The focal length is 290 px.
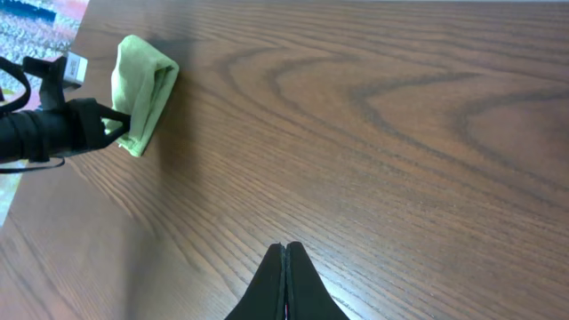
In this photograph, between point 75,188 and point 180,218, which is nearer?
point 180,218

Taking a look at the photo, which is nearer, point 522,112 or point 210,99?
point 522,112

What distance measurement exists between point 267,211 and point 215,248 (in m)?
0.084

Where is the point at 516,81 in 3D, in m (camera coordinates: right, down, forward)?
(0.184, -0.060, 0.223)

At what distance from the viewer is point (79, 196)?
1.719 ft

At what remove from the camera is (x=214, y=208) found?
354 millimetres

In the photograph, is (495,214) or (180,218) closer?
(495,214)

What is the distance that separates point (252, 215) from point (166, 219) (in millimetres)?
145

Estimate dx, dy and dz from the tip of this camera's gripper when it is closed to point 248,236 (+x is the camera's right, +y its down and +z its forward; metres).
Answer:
(-0.037, 0.051, 0.227)

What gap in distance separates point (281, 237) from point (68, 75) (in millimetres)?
343

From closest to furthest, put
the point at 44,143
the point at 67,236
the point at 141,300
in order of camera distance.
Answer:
the point at 44,143 → the point at 141,300 → the point at 67,236

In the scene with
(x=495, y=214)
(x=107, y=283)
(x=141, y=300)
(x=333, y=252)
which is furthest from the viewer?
(x=107, y=283)

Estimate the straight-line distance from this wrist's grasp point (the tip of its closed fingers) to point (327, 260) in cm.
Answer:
19.2

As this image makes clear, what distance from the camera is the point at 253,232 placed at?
31.9 cm

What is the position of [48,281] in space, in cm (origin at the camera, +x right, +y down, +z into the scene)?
(-42.7, 22.5, 52.3)

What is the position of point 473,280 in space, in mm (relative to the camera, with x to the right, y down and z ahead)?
(143, 91, 213)

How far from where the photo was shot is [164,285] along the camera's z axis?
14.65 inches

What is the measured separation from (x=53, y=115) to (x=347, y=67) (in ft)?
1.169

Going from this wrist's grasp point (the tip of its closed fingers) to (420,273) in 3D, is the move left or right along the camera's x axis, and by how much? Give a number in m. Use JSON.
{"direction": "right", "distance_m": 0.112}

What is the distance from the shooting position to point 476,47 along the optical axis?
241 millimetres

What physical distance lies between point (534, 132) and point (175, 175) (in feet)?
1.275

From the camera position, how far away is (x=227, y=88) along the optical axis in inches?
15.08

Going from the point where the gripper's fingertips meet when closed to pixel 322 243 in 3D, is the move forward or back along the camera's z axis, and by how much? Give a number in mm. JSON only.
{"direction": "forward", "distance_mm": 182}

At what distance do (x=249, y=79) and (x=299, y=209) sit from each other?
17.8 centimetres

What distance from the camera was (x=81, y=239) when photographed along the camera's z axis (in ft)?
1.622

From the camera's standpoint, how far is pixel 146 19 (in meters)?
0.527

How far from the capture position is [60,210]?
55.1 centimetres
